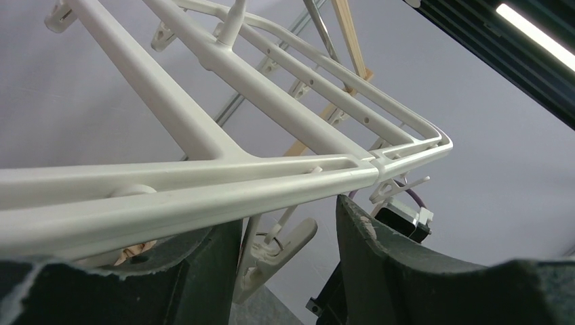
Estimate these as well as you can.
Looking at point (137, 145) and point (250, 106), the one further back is point (250, 106).
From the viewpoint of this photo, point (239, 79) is 21.9 cm away.
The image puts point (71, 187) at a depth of 6.8 cm.
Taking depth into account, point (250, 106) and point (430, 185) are 60.8 cm apart.
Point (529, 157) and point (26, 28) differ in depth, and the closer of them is point (26, 28).
